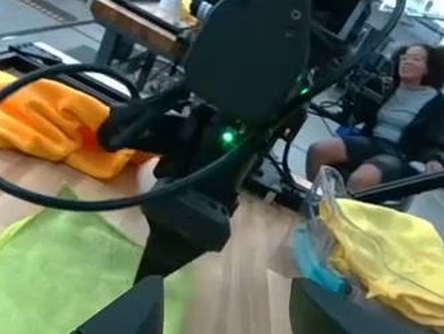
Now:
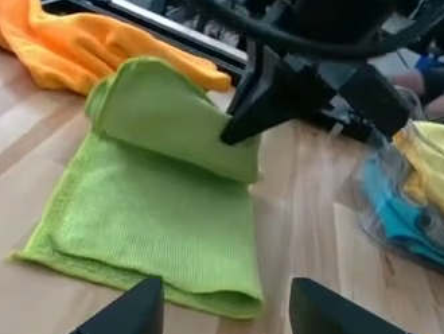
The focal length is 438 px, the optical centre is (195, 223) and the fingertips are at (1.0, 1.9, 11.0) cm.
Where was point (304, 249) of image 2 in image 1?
[240, 315]
